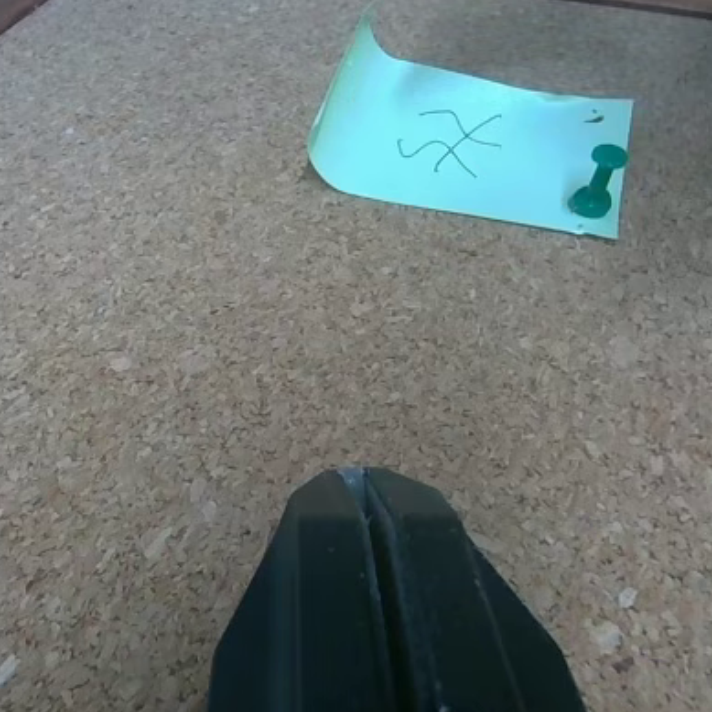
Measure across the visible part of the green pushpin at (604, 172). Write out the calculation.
Physical size: about 1.5 cm
Edges: (584, 217), (616, 147)
Size in pixels = sqrt((616 - 584)^2 + (217 - 147)^2) = 77 px
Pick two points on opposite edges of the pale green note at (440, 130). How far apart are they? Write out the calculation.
Physical size: about 7.3 cm
Edges: (329, 94), (621, 190)
Size in pixels = sqrt((621 - 329)^2 + (190 - 94)^2) = 307 px
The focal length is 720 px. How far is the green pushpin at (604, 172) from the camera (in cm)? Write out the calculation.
Distance = focal length * physical size / size in pixels = 720 * 1.5 / 77 = 14.0 cm
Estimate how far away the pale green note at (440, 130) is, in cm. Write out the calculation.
Distance = focal length * physical size / size in pixels = 720 * 7.3 / 307 = 17.1 cm
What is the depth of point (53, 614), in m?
0.096
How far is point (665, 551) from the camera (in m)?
0.100
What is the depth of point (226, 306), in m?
0.131
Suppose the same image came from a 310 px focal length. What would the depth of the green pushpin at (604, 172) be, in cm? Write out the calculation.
Distance = focal length * physical size / size in pixels = 310 * 1.5 / 77 = 6.0 cm
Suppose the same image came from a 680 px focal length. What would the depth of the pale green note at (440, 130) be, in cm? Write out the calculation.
Distance = focal length * physical size / size in pixels = 680 * 7.3 / 307 = 16.2 cm
